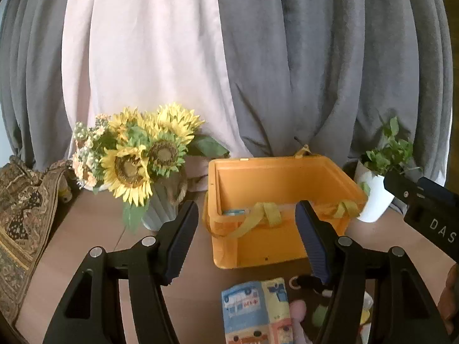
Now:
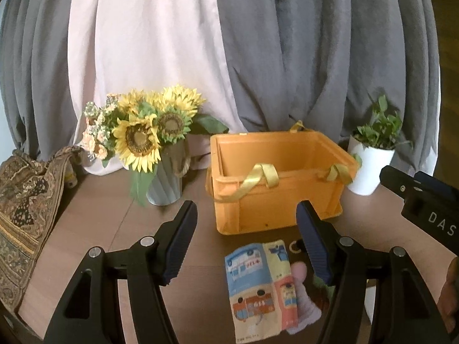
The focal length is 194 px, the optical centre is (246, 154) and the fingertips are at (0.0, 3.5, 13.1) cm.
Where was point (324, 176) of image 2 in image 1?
[331, 212]
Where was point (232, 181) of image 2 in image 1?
[230, 222]
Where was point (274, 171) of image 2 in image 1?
[277, 211]
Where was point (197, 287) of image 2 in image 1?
[193, 322]
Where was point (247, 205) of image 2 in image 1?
[246, 240]
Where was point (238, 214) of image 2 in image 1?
[236, 249]
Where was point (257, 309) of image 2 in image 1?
out of view
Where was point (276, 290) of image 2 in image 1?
[273, 332]
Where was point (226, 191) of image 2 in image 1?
[224, 230]
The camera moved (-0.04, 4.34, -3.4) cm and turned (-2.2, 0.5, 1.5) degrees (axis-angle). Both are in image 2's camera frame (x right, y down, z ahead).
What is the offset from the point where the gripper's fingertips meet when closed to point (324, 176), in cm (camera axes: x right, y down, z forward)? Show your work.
Match in image 1: (331, 212)
Lens distortion: too large to triangulate
Depth ≈ 32.8 cm
Right of the camera ≈ 14.1 cm
Down from the camera ≈ 3.9 cm
Offset = (right, down, depth) − fingertips = (14.1, 3.9, 32.8) − (0.0, 3.5, 13.1) = (14.1, 0.4, 19.7) cm
Between the fingers? no
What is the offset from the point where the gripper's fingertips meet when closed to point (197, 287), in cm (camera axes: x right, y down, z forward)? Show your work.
Match in image 1: (193, 322)
Lens distortion: too large to triangulate
Depth ≈ 25.7 cm
Right of the camera ≈ -8.0 cm
Down from the camera ≈ 22.0 cm
Offset = (right, down, depth) − fingertips = (-8.0, 22.0, 25.7) − (0.0, 3.5, 13.1) = (-8.0, 18.5, 12.6) cm
Between the fingers? no
